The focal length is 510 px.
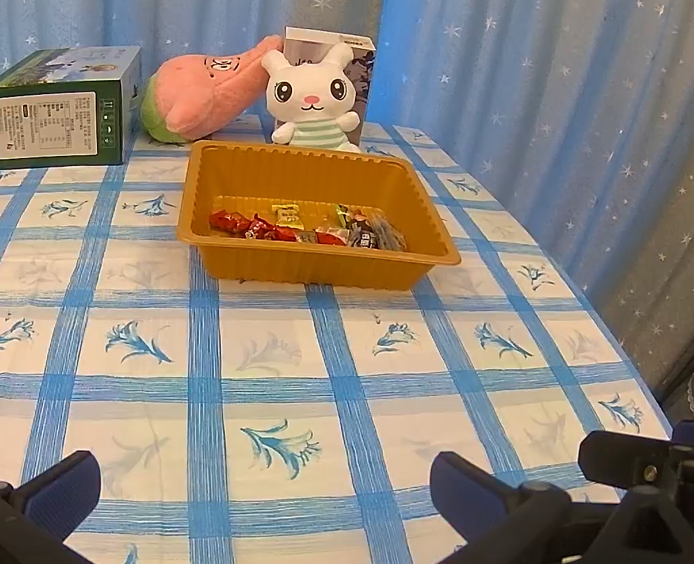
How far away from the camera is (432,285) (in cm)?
56.7

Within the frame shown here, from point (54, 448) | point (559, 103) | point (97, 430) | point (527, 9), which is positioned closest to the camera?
point (54, 448)

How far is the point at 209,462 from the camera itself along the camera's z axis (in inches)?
13.10

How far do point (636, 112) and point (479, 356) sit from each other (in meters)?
0.85

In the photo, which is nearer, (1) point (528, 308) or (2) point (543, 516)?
(2) point (543, 516)

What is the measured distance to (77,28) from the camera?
0.83 m

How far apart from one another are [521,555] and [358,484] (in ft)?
0.96

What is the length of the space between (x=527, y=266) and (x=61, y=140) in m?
0.66

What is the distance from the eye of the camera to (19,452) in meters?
0.29

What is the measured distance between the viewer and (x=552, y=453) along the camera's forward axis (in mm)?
404

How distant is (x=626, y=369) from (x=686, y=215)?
2.862ft

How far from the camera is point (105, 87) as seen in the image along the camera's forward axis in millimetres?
583

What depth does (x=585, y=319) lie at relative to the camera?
58.1 cm

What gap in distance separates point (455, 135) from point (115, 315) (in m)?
0.81

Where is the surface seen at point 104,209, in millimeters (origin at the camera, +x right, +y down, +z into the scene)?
(-287, -92, 553)

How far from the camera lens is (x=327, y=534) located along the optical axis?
1.011ft

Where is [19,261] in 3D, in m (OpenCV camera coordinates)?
(-0.341, -0.029, 0.452)

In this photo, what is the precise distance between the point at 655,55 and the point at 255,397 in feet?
3.60

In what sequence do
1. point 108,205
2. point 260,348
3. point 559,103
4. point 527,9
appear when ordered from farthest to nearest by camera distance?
point 559,103, point 527,9, point 108,205, point 260,348

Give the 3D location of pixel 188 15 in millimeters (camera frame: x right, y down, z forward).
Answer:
(-289, -534, 866)

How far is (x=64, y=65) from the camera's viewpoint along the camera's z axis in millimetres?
633

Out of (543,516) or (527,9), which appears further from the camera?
(527,9)

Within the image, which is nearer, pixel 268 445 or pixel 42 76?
pixel 268 445
